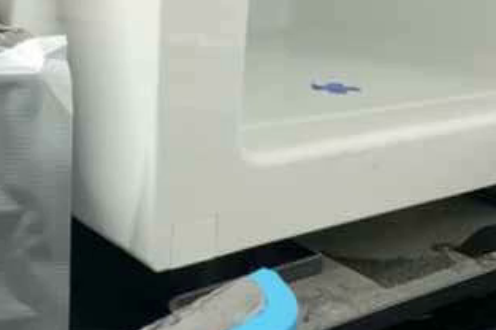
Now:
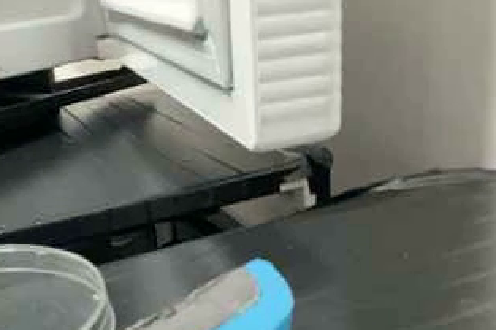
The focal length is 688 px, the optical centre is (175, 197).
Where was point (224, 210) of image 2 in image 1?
out of view
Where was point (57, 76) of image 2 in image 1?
out of view
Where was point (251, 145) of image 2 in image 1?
out of view
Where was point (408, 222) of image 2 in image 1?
out of view
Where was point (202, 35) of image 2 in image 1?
out of view
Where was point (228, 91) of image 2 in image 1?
out of view
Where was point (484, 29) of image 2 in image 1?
out of view
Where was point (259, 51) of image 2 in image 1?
out of view
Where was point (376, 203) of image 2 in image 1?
out of view
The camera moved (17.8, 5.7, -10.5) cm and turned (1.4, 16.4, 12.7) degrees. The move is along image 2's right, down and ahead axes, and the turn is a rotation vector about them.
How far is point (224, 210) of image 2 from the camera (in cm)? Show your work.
Same point in image 1: out of view, so can't triangulate
Estimated depth ≈ 33.7 cm
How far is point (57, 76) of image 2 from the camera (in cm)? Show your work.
Same point in image 1: out of view, so can't triangulate
Estimated depth ≈ 54.0 cm
